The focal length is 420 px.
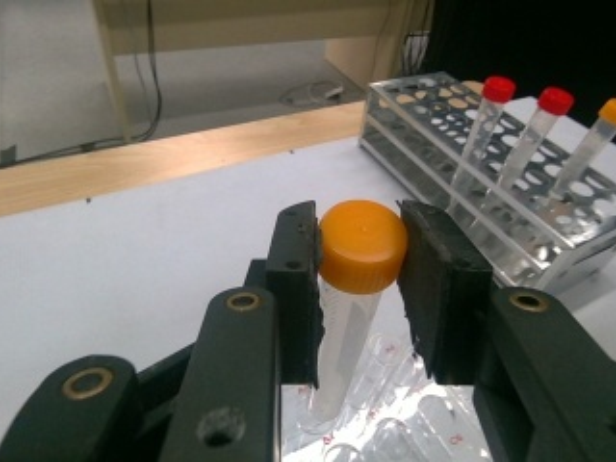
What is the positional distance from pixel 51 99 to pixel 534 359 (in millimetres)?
2137

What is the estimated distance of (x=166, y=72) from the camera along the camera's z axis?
6.616 feet

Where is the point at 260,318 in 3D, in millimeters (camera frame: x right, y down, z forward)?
(-8, 14, 68)

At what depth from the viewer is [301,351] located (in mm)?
82

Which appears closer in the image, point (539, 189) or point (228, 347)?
point (228, 347)

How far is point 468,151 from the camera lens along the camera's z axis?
1.087 feet

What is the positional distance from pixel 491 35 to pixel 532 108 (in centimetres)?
89.2

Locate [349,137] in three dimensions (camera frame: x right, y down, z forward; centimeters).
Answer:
(4.7, -10.6, 47.2)

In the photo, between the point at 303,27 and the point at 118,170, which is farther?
the point at 303,27

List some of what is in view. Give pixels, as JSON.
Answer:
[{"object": "tube", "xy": [345, 333]}]

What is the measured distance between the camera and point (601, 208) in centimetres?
29.9

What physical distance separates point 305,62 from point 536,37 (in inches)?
53.52

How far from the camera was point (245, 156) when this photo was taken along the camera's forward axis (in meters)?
0.459

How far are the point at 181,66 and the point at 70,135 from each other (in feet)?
2.365

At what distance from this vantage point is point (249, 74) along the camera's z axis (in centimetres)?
210.1

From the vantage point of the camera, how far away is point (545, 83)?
1.146 meters

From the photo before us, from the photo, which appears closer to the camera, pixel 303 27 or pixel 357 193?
pixel 357 193

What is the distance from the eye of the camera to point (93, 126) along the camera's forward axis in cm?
166.4
